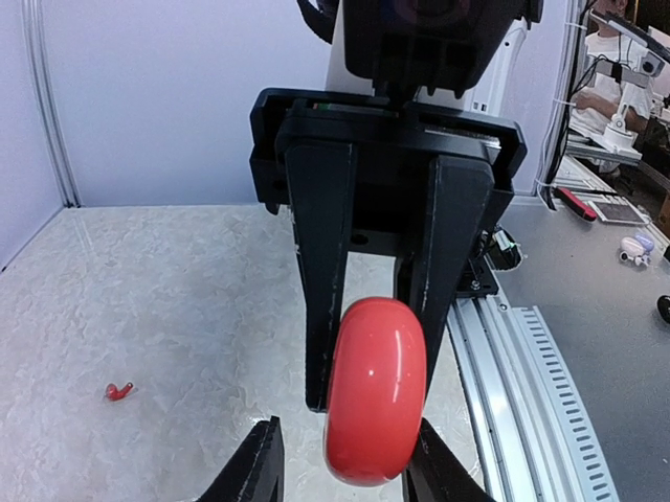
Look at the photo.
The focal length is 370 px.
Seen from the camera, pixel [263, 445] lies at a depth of 79 millimetres.
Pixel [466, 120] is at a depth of 125 millimetres.
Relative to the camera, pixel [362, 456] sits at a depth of 66 millimetres.
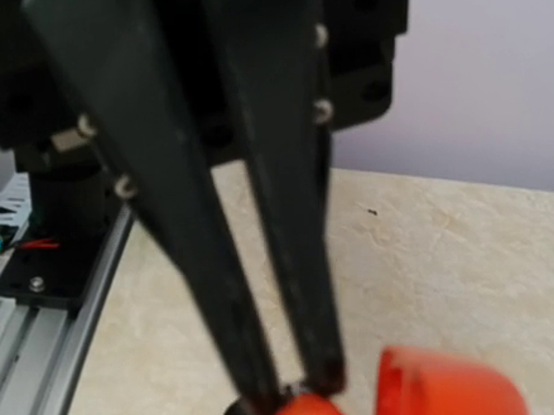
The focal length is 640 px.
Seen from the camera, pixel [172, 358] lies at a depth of 432 millimetres.
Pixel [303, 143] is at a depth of 96 millimetres.
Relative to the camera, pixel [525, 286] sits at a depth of 547 millimetres.
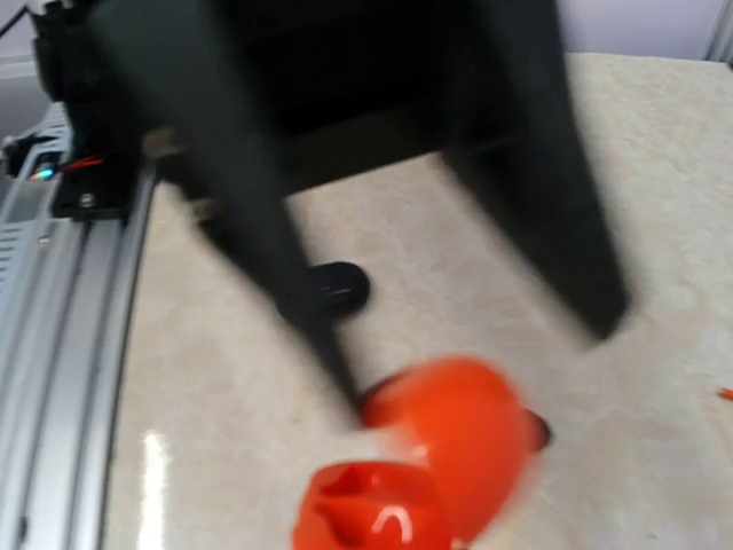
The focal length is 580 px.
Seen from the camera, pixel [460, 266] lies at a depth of 423 millimetres.
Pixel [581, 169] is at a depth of 88 millimetres.
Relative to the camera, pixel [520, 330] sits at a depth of 384 millimetres.
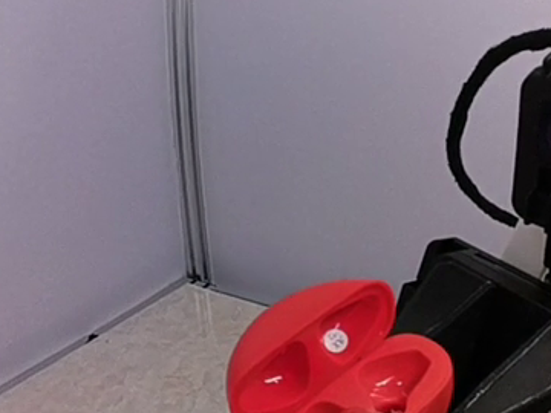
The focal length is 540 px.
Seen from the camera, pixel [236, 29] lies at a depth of 794 millimetres.
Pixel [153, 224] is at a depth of 876 millimetres.
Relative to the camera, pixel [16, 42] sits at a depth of 609 millimetres.
